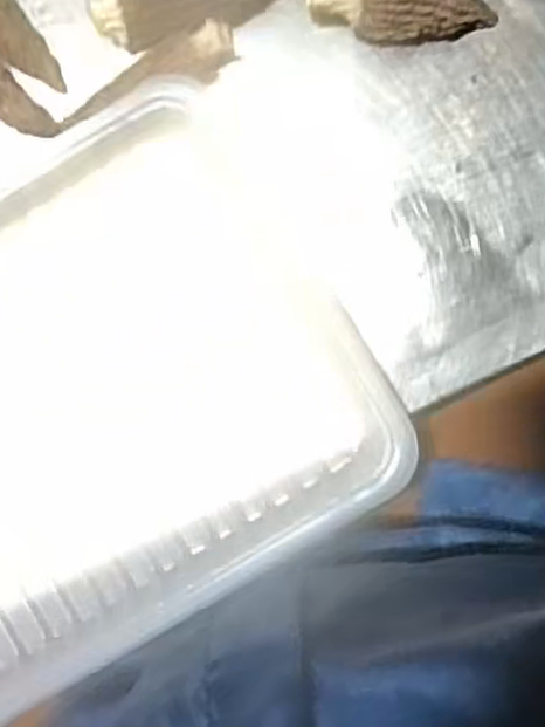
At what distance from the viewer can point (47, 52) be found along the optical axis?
1.384 ft

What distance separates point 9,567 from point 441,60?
302mm

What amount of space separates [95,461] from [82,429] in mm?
17

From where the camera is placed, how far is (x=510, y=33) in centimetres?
41.5

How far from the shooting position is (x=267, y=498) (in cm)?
41.0

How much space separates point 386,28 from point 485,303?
12.9cm

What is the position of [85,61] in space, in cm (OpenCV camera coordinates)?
(-8.6, -14.0, 43.0)

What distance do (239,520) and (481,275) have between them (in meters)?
0.15

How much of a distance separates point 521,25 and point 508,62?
0.060 ft

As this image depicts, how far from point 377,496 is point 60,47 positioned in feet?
0.82

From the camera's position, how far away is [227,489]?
41.6 centimetres

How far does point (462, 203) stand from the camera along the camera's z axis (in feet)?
1.36

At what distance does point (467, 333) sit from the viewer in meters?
0.42

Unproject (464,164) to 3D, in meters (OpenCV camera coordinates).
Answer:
(0.087, -0.090, 0.415)

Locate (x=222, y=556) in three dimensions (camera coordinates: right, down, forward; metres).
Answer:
(-0.021, 0.084, 0.402)

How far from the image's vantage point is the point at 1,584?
16.50 inches

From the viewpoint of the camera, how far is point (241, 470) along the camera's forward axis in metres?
0.42

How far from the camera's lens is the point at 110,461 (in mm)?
428
